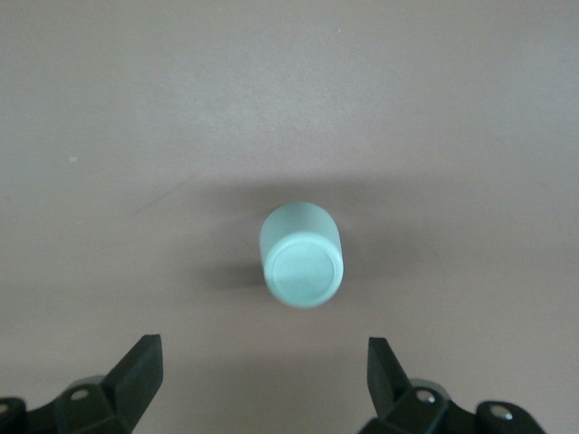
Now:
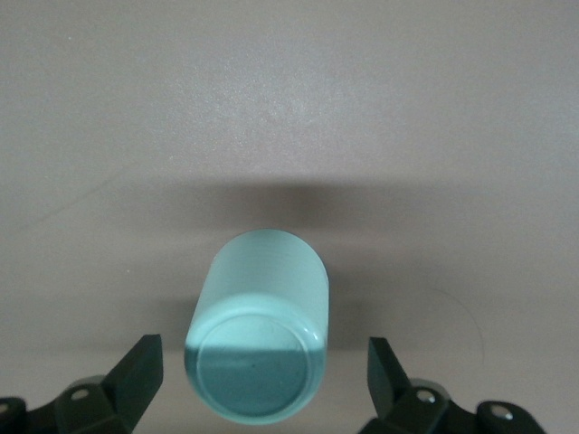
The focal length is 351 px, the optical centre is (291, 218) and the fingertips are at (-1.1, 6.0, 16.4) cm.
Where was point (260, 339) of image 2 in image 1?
[307, 256]
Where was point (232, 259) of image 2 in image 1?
[280, 219]
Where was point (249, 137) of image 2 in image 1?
[283, 143]
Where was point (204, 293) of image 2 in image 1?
[263, 241]
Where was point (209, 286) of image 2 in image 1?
[266, 236]
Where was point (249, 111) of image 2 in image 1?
[282, 126]
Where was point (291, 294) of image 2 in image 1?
[322, 232]
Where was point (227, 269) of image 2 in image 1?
[279, 224]
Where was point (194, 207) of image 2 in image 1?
[249, 190]
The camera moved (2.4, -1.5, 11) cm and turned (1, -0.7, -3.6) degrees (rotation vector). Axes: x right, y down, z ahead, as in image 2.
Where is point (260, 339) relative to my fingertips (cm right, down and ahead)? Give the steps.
Match in image 1: (307, 256)
Lens distortion: small
With the camera's turn undone = (307, 256) rotated by (-1, 0.7, 3.6) degrees = (309, 263)
Disparity in y = 263 − 339 = -76 px
Pixels from centre = 263 − 218 = 45 px
Depth = (focal length × move down − pixels from centre × move ahead) ÷ disparity = (351 × (-1.5) − 45 × 11) ÷ (-76) = (-526.5 − 495) ÷ (-76) = -1021.5 ÷ (-76) = 13.4 cm
Right of the camera = (x − centre x) × depth ÷ focal length = (260 − 291) × 13.4 ÷ 351 = -1.2 cm
Down from the camera = (y − centre y) × depth ÷ focal length = (339 − 218) × 13.4 ÷ 351 = 4.6 cm
From the fingertips = (right, down, depth) − fingertips = (-1.2, 4.6, 13.4) − (-1.1, 6.0, 16.4) = (-0.1, -1.4, -3.0) cm
If I closed now, would that point be between the fingertips? maybe
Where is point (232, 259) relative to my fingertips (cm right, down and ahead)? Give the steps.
Match in image 1: (280, 219)
Lens distortion: small
With the camera's turn undone = (280, 219) rotated by (-1, 0.7, 3.6) degrees = (284, 225)
Disparity in x = 284 − 232 = 52 px
Pixels from centre = 284 − 291 = -7 px
Depth = (focal length × move right − pixels from centre × move ahead) ÷ disparity = (351 × 2.4 − (-7) × 11) ÷ 52 = (842.4 − (-77)) ÷ 52 = 919.4 ÷ 52 = 17.7 cm
Right of the camera = (x − centre x) × depth ÷ focal length = (232 − 291) × 17.7 ÷ 351 = -3.0 cm
Down from the camera = (y − centre y) × depth ÷ focal length = (259 − 218) × 17.7 ÷ 351 = 2.1 cm
From the fingertips = (right, down, depth) − fingertips = (-3.0, 2.1, 17.7) − (-1.1, 6.0, 16.4) = (-1.9, -3.9, 1.3) cm
If I closed now, would that point be between the fingertips? no
